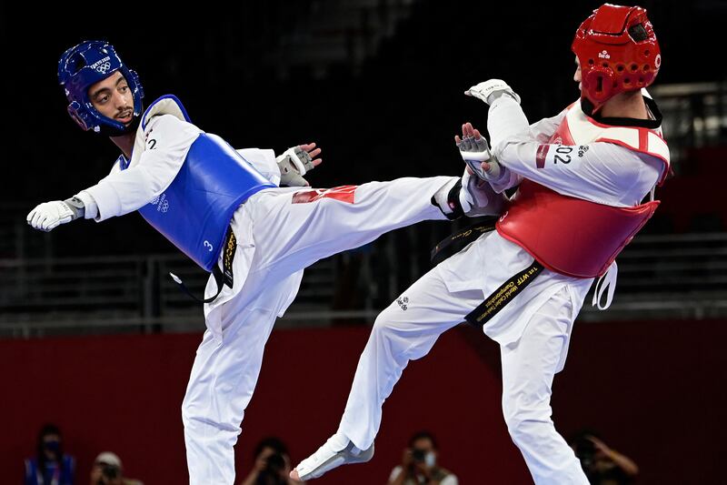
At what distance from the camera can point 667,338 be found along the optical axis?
1682cm

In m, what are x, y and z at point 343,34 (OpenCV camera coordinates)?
(-0.26, -2.79, 29.96)

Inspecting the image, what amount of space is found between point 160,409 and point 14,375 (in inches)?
45.8

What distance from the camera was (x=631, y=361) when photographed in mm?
16870

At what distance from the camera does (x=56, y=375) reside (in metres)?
17.3

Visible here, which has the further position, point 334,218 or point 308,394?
point 308,394

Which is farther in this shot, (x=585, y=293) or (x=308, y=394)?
(x=308, y=394)

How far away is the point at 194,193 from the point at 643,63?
239 cm

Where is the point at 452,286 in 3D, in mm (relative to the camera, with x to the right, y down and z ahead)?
(370, 182, 9345)

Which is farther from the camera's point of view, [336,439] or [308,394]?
[308,394]

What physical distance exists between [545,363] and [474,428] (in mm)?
7953

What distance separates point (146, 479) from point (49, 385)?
3.45 ft

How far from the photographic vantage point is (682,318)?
55.1 ft

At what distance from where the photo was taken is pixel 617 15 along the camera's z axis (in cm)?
880

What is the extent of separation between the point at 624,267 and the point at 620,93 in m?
9.21

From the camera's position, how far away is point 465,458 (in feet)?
55.1

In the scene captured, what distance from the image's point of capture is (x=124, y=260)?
57.2ft

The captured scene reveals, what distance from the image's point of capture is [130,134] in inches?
413

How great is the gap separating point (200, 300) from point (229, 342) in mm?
274

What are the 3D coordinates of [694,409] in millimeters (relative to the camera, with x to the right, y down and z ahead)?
(2493, 1259, 16824)

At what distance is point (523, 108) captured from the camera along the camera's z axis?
874 inches
